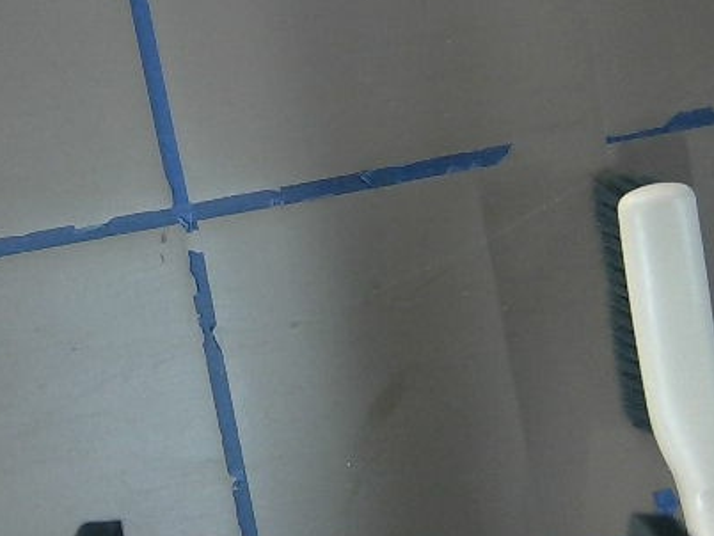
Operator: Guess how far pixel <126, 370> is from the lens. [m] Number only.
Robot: 0.469
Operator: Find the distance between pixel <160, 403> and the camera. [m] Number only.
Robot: 0.472
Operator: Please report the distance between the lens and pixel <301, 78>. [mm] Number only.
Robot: 450
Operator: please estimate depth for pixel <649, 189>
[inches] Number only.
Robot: 16.4
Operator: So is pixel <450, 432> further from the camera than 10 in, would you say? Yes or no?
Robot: yes
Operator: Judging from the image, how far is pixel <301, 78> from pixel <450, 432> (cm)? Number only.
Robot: 21.8
